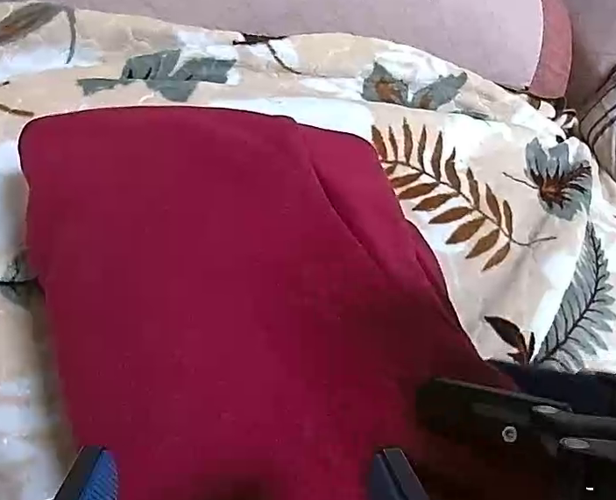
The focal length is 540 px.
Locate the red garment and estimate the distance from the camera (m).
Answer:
[230, 320], 0.183 m

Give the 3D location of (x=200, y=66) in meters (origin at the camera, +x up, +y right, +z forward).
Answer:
(0.154, -0.084, 0.422)

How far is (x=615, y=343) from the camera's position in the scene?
37.5 cm

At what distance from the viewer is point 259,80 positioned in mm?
435

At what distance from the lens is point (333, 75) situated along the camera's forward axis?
0.477m

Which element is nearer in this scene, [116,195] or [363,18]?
[116,195]

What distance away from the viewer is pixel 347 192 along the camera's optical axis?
24.4 cm

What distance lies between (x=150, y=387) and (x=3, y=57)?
1.135ft

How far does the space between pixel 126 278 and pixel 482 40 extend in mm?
505

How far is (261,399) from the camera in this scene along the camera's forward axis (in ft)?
0.545

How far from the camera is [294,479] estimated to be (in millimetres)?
151

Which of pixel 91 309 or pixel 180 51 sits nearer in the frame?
pixel 91 309

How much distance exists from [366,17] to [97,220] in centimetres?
38.2

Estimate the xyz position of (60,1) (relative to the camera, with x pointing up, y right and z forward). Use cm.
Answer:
(21.6, -19.5, 38.3)

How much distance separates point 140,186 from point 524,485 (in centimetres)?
18.4

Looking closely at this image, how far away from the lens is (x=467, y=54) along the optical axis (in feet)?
1.787

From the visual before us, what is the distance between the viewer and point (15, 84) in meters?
0.305

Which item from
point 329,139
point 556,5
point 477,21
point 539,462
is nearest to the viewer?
point 539,462
